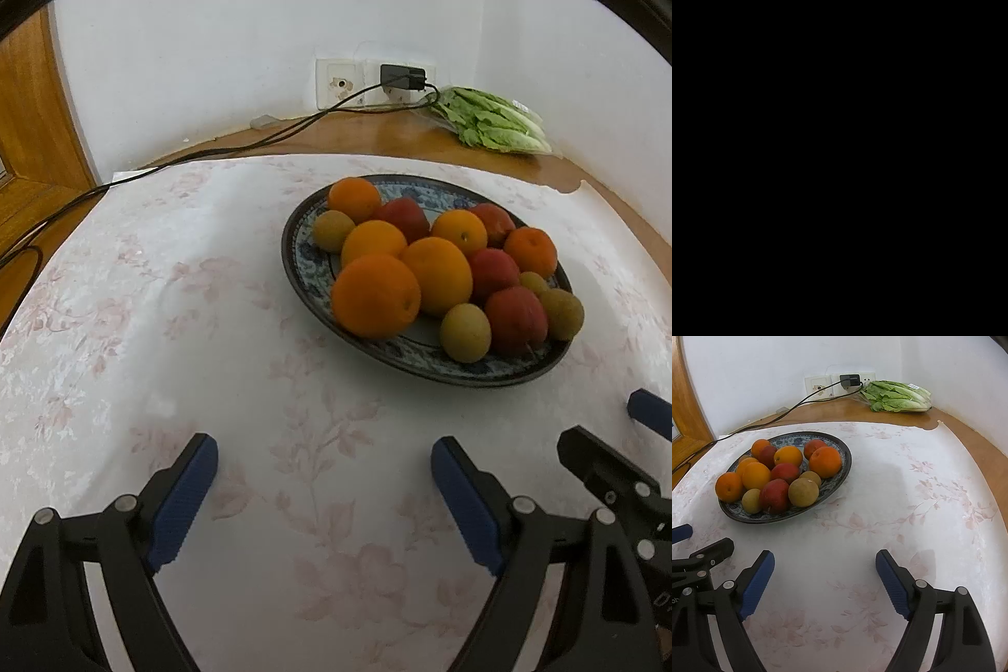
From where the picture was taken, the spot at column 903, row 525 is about 14.0cm away.
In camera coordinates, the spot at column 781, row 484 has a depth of 13.5cm.
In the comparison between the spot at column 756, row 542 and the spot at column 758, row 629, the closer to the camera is the spot at column 758, row 629.
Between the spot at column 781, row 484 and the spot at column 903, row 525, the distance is 11.9cm.
